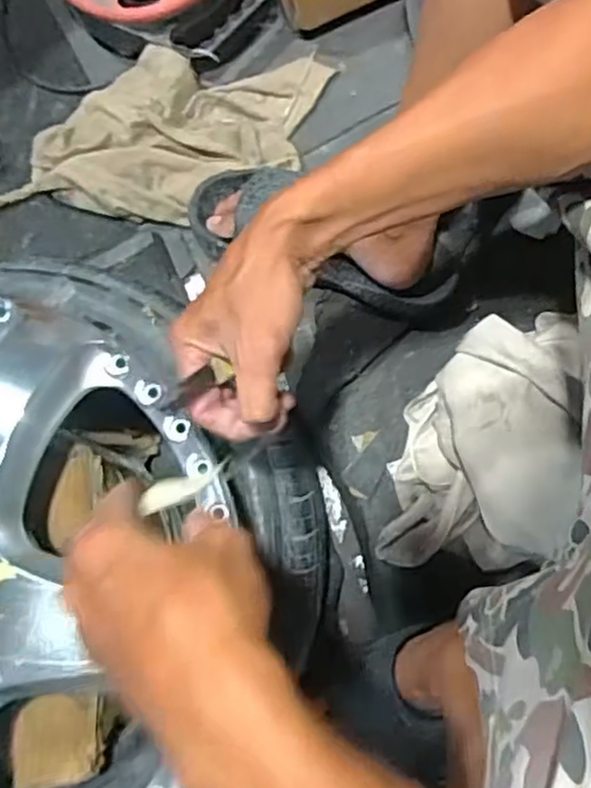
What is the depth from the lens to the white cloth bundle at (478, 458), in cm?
66.3
